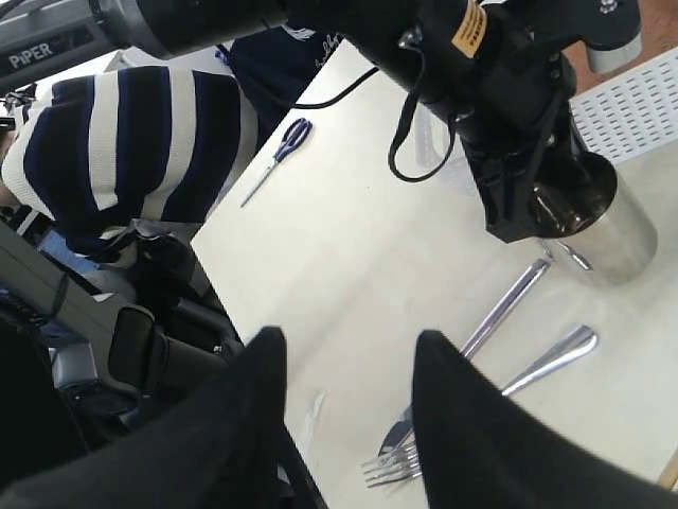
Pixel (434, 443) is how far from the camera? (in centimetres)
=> 9.8 cm
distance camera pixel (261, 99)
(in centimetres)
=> 109.3 cm
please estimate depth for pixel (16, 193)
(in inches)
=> 51.2 in
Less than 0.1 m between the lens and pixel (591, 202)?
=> no
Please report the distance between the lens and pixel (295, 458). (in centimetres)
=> 50.1 cm
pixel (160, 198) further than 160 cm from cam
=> no
